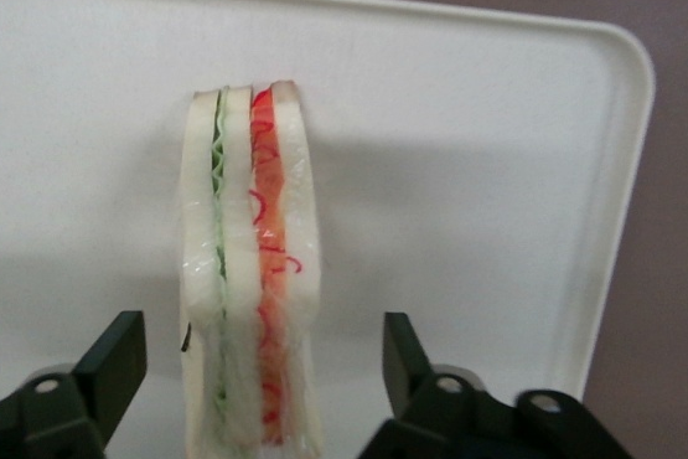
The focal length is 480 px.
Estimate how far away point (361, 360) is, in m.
0.253
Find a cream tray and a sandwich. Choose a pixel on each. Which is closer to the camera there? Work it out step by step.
Cream tray: pixel (52, 115), depth ≈ 21.1 cm
Sandwich: pixel (251, 264), depth ≈ 15.7 cm
Depths: 15.7 < 21.1
Closer to the camera: sandwich
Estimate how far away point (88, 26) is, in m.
0.205
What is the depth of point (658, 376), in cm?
27.6
